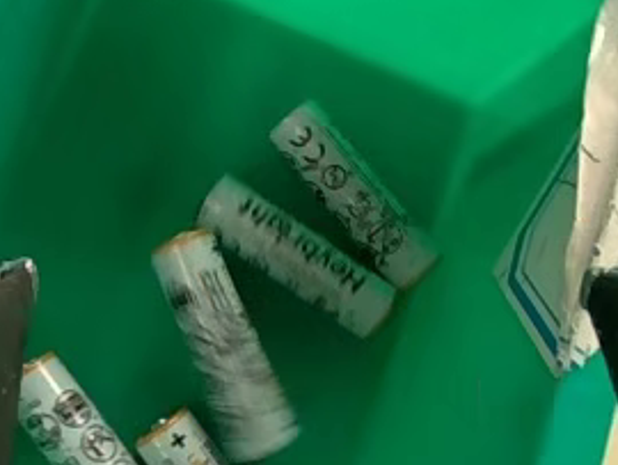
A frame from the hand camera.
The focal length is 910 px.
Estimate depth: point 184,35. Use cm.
around 21.3cm

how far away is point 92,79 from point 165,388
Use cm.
around 7.2cm

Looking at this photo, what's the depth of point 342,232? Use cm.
around 21.0cm

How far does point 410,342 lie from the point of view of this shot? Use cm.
around 20.6cm

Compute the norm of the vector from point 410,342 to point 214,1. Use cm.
around 9.2cm

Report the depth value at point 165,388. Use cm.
around 19.1cm

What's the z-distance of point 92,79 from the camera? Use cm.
around 20.5cm

